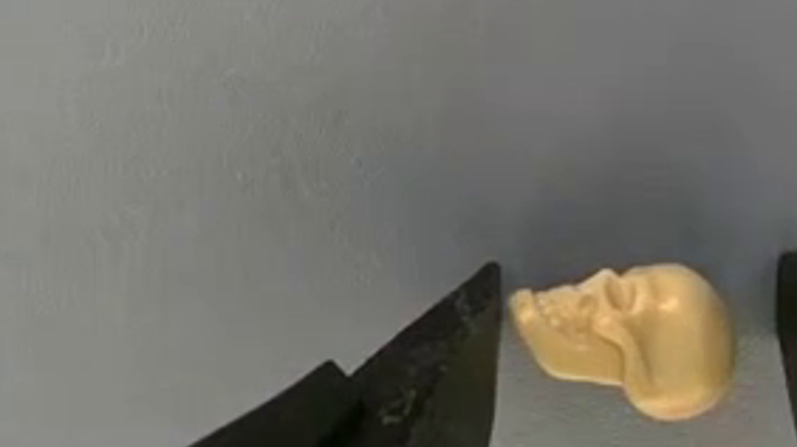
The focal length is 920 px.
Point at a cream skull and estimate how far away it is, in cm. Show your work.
Location: (642, 338)
Opposite edges: (524, 342), (733, 342)
Size in the image = 733 - 524 = 209 px
Real size: about 2.3 cm
Depth = focal length * real size / size in the image = 920 * 2.3 / 209 = 10.1 cm
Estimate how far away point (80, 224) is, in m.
0.11
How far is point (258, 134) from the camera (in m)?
0.10
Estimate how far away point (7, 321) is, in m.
0.11
